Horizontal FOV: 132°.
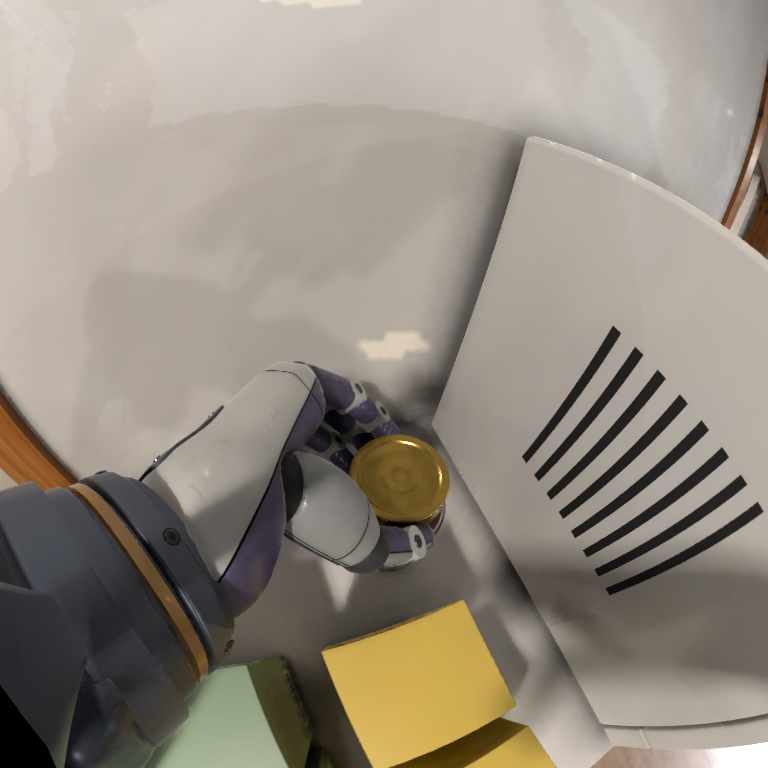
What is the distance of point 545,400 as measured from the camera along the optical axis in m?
0.190

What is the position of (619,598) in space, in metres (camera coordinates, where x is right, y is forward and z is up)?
(0.146, 0.139, -0.133)

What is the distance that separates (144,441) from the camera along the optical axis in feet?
0.746

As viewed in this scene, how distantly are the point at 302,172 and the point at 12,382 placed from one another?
24.9cm

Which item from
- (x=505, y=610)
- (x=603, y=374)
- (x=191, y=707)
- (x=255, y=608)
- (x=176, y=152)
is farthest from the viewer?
(x=505, y=610)

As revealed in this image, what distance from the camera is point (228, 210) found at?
0.473ft

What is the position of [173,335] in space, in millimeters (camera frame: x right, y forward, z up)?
(-133, 180, 31)

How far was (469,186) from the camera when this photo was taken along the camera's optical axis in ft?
0.611

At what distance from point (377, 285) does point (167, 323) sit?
0.140 m

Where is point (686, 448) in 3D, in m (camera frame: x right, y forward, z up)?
(0.137, 0.105, -0.029)

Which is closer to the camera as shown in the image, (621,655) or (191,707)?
(191,707)

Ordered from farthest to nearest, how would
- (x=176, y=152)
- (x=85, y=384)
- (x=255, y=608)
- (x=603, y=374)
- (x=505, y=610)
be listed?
(x=505, y=610) > (x=255, y=608) > (x=85, y=384) > (x=603, y=374) > (x=176, y=152)

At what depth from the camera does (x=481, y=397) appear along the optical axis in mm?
252

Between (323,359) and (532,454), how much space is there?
166 mm

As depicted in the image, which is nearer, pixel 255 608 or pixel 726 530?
pixel 726 530

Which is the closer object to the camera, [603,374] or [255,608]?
[603,374]

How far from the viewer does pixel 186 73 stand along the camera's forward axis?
0.273 feet

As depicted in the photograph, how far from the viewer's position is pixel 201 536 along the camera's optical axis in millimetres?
60

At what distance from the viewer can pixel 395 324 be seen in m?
0.252

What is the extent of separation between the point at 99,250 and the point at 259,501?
164 mm

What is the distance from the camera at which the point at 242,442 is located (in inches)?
3.31

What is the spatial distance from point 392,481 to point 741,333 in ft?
0.607
